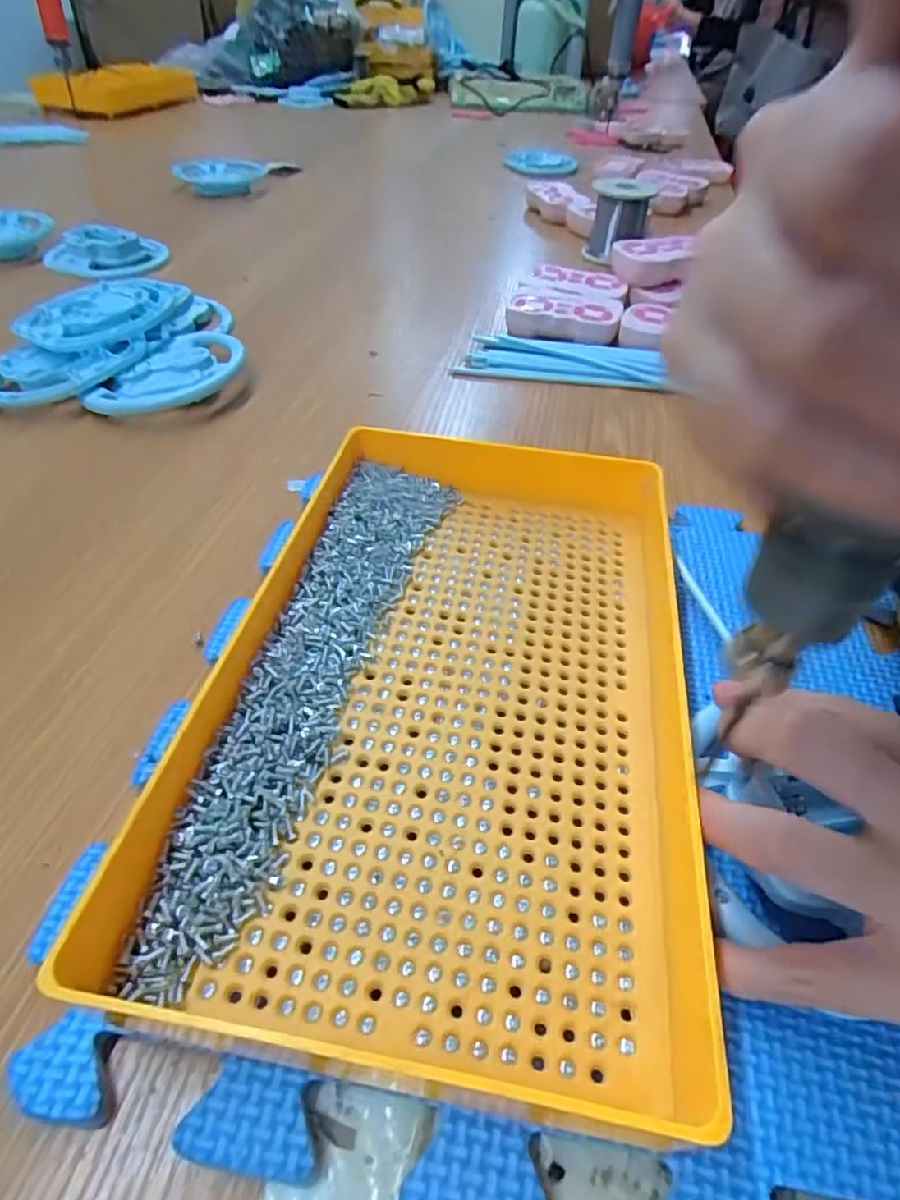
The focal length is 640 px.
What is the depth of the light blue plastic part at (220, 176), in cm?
75.9
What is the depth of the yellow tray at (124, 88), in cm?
108.7
